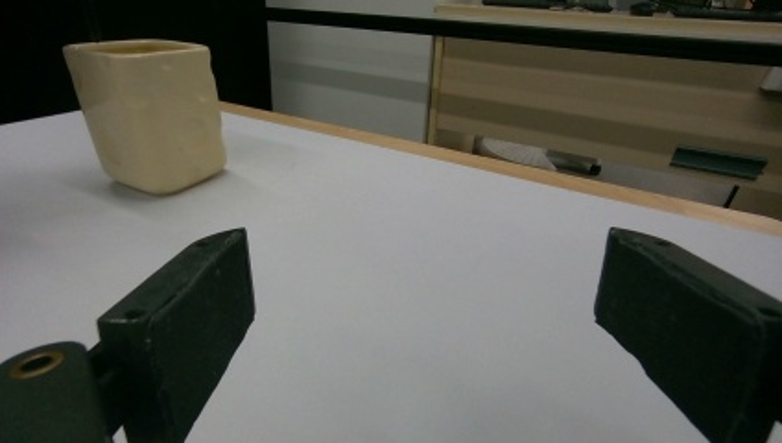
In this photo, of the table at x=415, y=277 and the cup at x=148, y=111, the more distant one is the cup.
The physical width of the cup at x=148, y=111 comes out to 9.9 centimeters.
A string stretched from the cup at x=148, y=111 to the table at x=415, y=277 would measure 22.8 centimeters.
